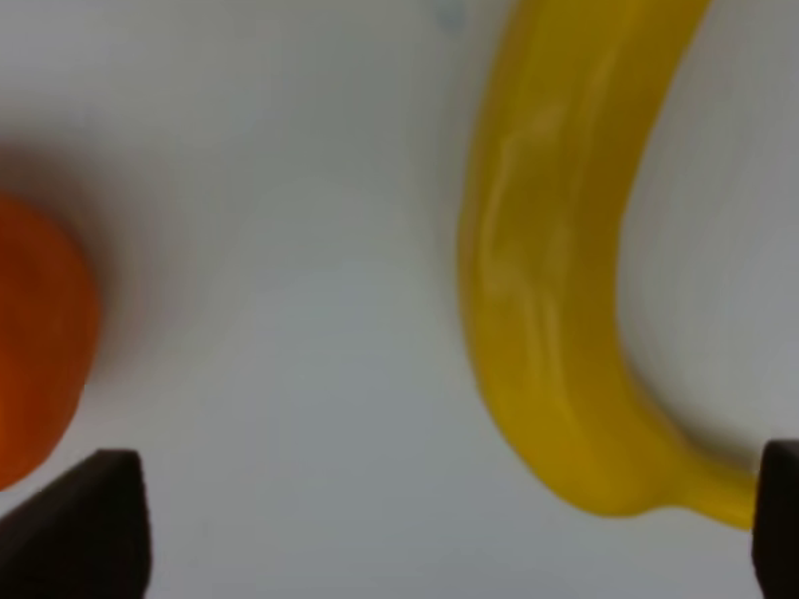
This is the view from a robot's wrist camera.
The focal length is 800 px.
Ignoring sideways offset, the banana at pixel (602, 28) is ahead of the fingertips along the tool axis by 7.7 centimeters.
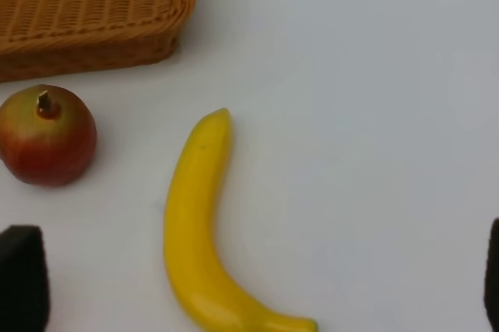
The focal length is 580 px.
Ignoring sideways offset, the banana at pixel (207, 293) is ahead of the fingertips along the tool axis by 18.8 centimeters.
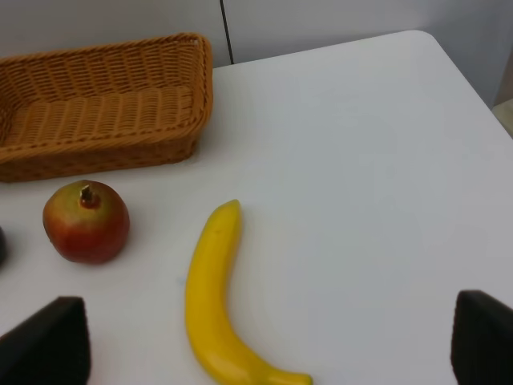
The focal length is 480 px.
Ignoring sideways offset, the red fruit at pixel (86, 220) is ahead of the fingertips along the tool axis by 27.4 centimeters.
